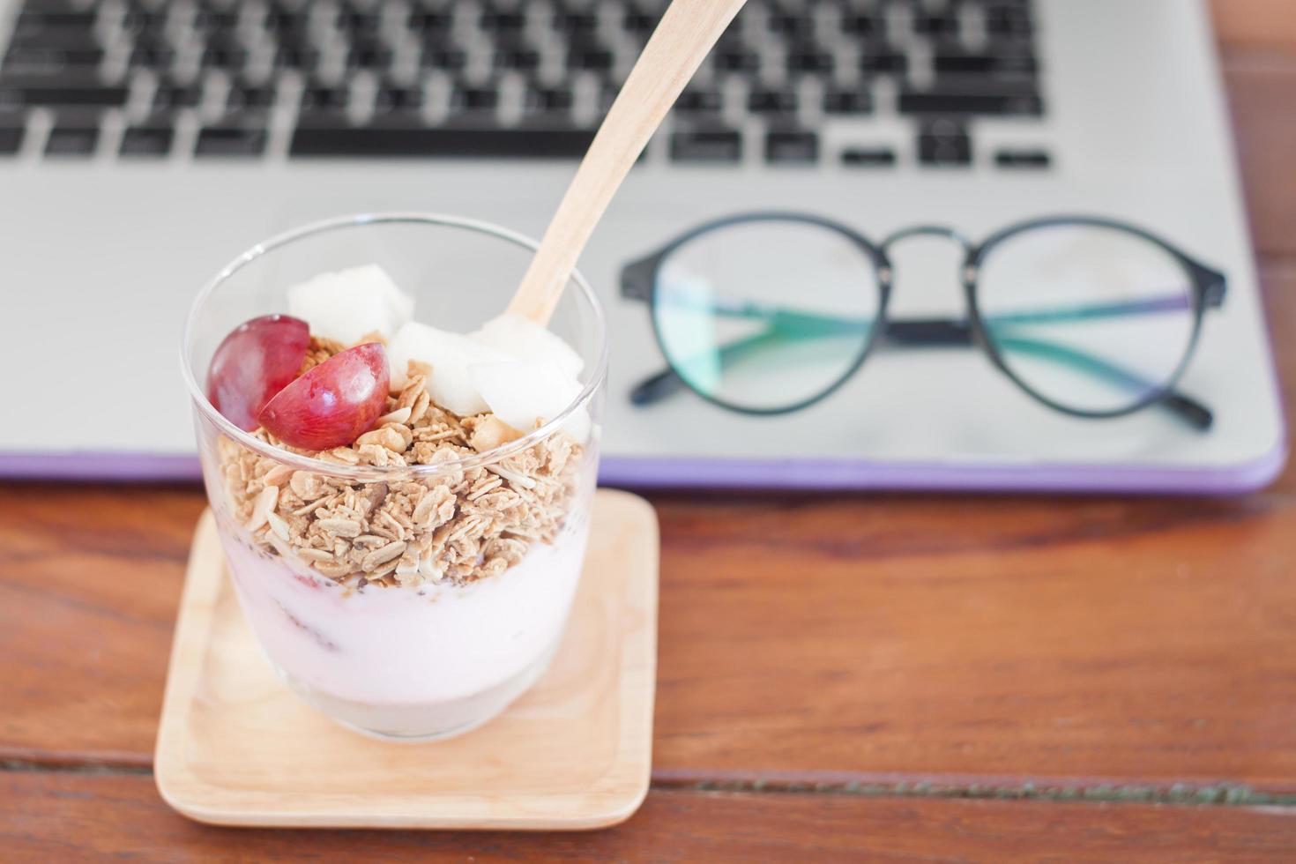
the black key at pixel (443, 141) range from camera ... 48.8 cm
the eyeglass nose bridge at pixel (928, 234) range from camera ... 45.2 cm
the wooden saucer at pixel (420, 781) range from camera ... 36.7 cm
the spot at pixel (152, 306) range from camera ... 45.1 cm
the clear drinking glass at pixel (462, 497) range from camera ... 33.2 cm
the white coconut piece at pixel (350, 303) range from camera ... 35.9 cm
